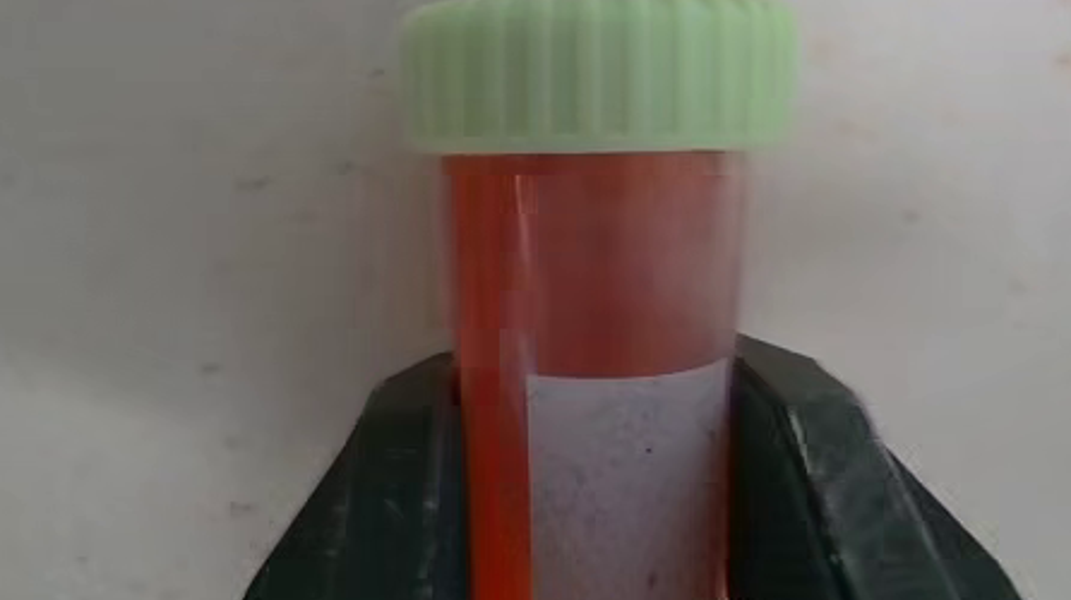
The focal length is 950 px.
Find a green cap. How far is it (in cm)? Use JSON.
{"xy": [582, 68], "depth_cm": 7.1}
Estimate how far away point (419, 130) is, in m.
0.078
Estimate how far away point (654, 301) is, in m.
0.076
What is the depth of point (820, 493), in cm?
6.9
